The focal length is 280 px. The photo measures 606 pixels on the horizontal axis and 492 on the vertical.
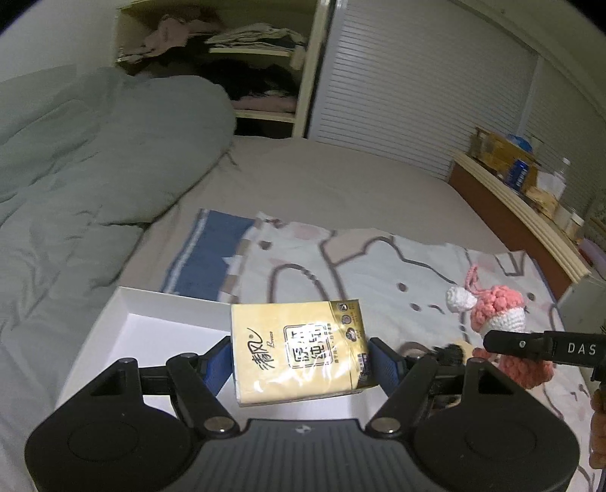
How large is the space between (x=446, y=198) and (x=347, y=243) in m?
0.549

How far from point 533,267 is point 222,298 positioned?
0.687 m

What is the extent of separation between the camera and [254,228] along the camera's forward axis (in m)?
0.490

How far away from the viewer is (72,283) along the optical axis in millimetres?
277

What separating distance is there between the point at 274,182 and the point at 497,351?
0.642 metres

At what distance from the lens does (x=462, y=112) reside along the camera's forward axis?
872 millimetres

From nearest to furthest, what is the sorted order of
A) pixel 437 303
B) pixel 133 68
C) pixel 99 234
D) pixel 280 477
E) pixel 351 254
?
pixel 280 477
pixel 99 234
pixel 437 303
pixel 351 254
pixel 133 68

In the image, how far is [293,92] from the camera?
3.199ft

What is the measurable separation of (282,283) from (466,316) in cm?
32.5

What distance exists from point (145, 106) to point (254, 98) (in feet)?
1.573

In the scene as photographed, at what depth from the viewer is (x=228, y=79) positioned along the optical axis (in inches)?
37.12

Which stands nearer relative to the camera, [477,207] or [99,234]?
[99,234]

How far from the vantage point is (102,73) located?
49.7 cm

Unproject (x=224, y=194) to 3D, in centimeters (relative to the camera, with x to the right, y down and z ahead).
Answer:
(-18.4, -19.1, 62.0)

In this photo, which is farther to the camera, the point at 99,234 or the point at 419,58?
the point at 419,58

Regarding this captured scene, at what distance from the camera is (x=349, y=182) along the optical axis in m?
0.777

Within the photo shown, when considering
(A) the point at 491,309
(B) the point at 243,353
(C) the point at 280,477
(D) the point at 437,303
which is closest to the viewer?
(C) the point at 280,477

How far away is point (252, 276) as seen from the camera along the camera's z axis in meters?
0.416

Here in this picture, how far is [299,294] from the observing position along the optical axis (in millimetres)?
419

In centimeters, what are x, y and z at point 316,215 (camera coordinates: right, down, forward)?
(2.7, -13.5, 60.9)

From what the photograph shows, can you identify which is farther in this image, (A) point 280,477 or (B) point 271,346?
(B) point 271,346

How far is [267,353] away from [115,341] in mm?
279

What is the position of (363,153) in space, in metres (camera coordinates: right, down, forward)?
(0.232, -0.478, 1.007)
